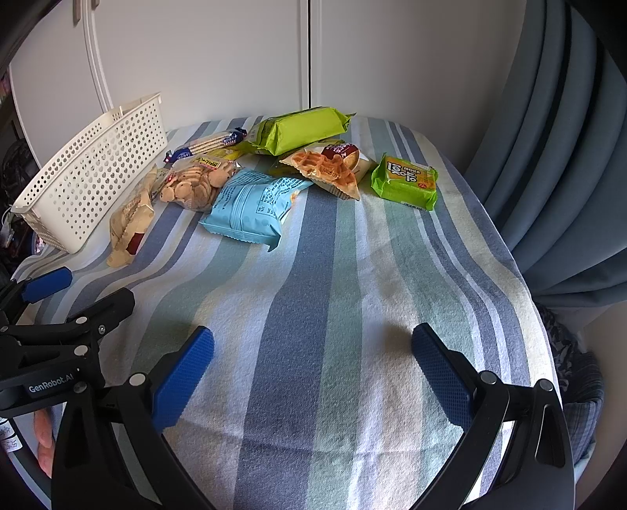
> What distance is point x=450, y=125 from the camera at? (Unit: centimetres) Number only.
37.0
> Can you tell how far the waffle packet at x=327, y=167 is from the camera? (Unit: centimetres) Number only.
21.7
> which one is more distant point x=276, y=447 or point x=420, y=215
point x=420, y=215
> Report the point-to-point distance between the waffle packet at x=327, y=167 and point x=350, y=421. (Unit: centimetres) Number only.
20.4
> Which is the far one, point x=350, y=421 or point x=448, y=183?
point x=448, y=183
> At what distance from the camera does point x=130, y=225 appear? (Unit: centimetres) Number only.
16.0
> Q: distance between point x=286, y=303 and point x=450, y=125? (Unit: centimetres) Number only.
47.5
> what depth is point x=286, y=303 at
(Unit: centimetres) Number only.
12.7
